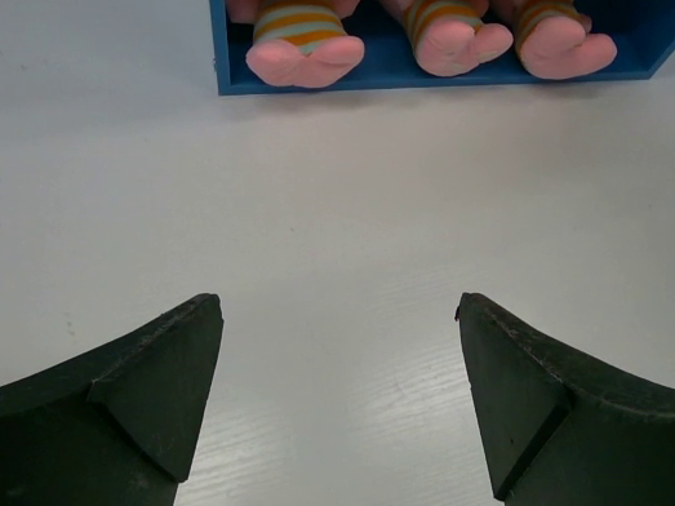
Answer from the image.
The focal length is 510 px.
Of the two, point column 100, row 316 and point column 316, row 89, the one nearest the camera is point column 100, row 316.
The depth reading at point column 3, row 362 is 352 mm.
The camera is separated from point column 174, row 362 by 115 mm.
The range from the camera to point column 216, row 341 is 150 mm.
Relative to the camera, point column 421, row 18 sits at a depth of 473 mm.
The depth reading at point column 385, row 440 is 359 mm.
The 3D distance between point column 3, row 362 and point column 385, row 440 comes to 268 mm.
